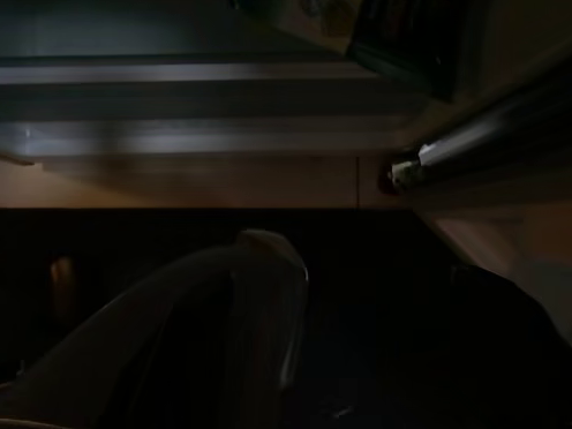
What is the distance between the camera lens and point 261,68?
0.302 meters

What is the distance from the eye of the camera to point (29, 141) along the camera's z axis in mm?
564

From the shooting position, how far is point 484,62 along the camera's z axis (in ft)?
0.839

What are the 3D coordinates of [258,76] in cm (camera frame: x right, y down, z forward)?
(-1.8, -9.0, 30.5)

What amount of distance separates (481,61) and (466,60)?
11 mm

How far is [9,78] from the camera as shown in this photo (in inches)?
12.83

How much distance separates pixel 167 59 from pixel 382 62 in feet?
0.470

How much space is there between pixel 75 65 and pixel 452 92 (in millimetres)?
251

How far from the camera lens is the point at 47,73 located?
1.069 ft

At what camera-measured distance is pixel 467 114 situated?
310mm

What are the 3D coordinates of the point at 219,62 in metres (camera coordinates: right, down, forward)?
(-0.043, -0.100, 0.307)

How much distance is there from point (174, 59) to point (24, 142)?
34.1 centimetres

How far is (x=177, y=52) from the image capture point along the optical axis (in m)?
0.310

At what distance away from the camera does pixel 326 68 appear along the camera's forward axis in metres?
0.293

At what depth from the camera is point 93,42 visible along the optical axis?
320 millimetres

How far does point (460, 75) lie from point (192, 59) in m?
0.172

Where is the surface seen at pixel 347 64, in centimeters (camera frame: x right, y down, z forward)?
(3.9, -9.4, 29.0)
